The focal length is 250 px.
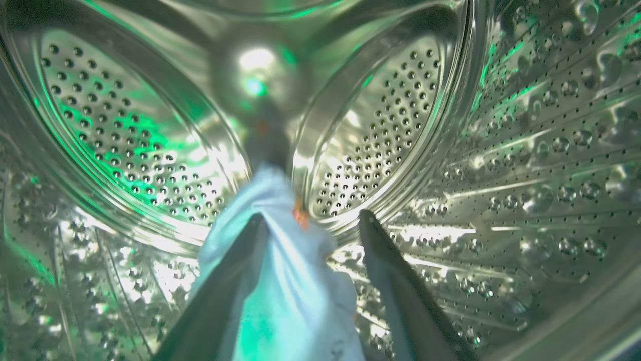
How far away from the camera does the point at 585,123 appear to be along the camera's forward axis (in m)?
0.157

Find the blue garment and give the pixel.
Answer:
(285,281)

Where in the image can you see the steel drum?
(124,130)
